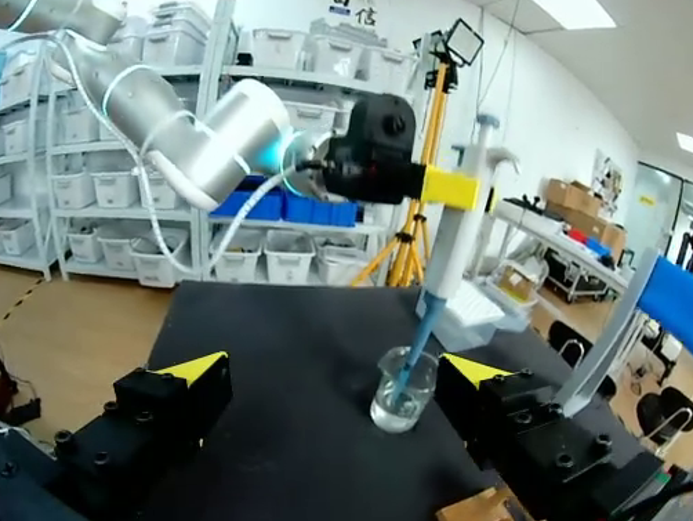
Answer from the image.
- Which is closer to where the photo was taken from, the spot at pixel (137,98) or the spot at pixel (280,17)?
- The spot at pixel (137,98).
- The spot at pixel (352,405) is how far from the camera?
- 0.317 m.
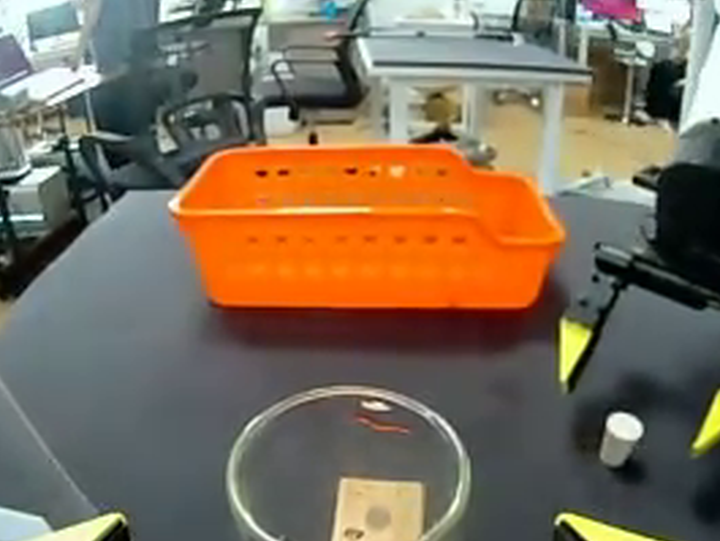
- Which is closer to where the photo was taken from, the spot at pixel (672,112) or the spot at pixel (4,496)?
- The spot at pixel (4,496).
- The spot at pixel (354,131) is how far from the camera?
- 3.472 m.
